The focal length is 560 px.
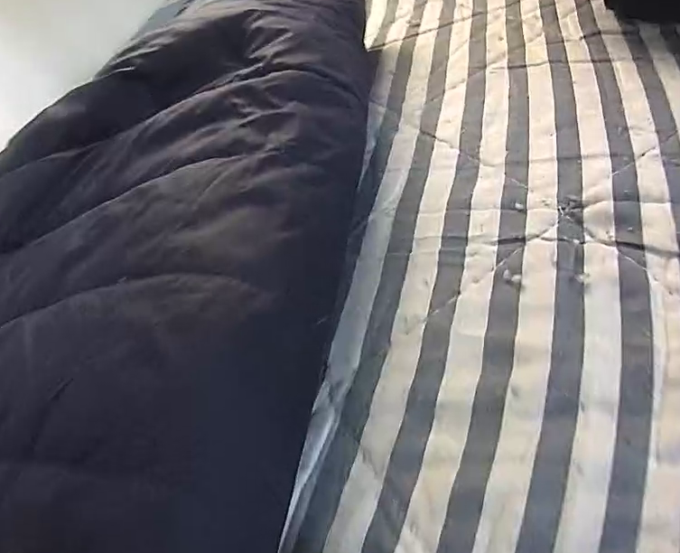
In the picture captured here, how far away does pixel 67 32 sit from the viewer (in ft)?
2.379

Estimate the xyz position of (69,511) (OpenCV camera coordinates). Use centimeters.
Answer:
(-8.6, 7.3, 15.1)

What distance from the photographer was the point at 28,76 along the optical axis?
672mm

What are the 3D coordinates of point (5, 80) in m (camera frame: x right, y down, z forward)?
(-0.436, -0.301, 0.641)

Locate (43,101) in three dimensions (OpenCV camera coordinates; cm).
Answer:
(-40.4, -27.6, 69.6)

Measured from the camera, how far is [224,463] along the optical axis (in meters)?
0.157

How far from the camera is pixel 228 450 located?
6.29 inches

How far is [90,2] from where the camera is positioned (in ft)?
2.488

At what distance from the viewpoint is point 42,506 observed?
0.155 m

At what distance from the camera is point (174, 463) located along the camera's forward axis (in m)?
0.154

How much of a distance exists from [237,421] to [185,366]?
0.98 inches

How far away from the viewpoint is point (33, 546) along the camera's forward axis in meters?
0.146

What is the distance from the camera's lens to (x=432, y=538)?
0.157m
